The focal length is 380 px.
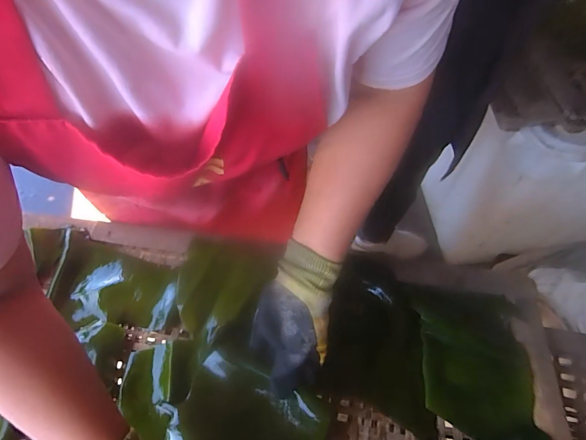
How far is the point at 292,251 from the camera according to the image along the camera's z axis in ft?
1.34

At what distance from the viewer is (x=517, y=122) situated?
2.343ft

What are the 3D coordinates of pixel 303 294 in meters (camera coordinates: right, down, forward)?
(0.008, 0.078, 0.392)

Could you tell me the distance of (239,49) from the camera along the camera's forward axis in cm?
22.8

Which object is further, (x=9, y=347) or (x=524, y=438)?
(x=524, y=438)

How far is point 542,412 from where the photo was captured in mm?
448

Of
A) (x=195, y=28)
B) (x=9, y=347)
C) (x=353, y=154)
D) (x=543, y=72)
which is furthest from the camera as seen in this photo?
(x=543, y=72)

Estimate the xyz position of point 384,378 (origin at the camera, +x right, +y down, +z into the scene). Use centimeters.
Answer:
(11.4, 20.4, 48.9)

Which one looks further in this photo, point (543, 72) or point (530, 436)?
point (543, 72)

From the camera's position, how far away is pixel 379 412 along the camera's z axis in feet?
1.51

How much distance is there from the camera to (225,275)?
528 millimetres

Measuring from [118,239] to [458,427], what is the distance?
533mm

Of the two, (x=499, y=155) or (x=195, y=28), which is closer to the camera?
(x=195, y=28)

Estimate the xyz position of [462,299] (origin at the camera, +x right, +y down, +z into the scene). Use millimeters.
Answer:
(230, 113, 542)

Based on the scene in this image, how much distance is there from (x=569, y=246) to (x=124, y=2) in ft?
4.15

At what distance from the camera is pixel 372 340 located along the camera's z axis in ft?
1.70

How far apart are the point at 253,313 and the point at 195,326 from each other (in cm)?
8.0

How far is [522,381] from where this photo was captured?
0.47 metres

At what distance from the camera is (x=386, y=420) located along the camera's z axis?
0.46 metres

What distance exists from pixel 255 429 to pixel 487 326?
0.33 metres

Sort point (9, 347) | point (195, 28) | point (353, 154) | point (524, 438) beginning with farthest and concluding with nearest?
point (524, 438), point (353, 154), point (9, 347), point (195, 28)

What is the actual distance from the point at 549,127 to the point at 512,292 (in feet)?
1.15

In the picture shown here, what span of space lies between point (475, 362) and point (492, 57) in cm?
43.0
